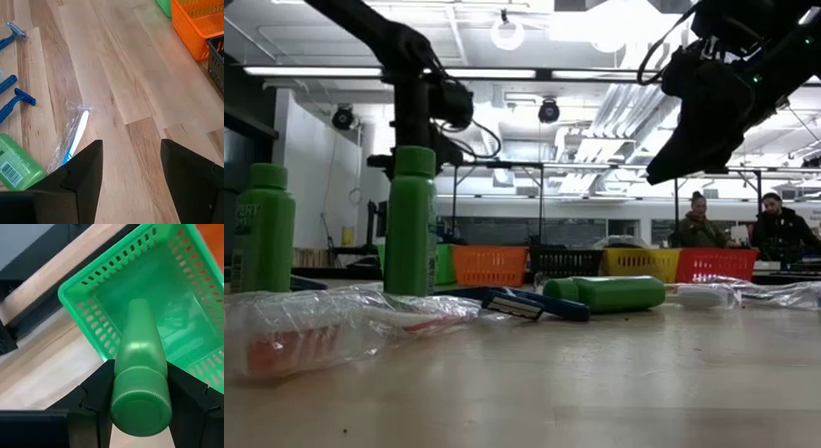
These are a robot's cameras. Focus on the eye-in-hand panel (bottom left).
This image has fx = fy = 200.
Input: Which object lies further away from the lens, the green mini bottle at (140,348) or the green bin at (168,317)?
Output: The green bin
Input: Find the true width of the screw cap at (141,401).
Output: 2.0 centimeters
